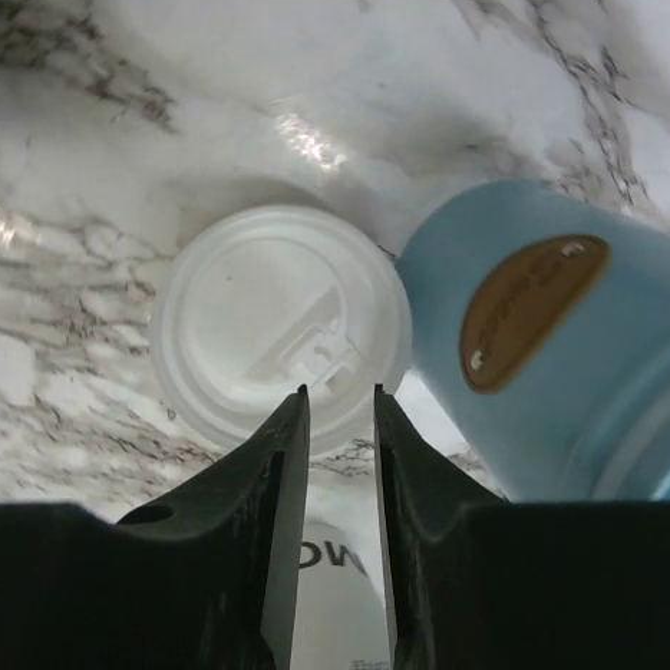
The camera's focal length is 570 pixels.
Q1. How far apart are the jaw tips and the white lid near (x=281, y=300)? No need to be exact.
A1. ~0.08 metres

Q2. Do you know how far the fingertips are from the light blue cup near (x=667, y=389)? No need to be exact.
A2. ~0.08 metres

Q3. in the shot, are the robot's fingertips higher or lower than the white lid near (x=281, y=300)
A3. lower

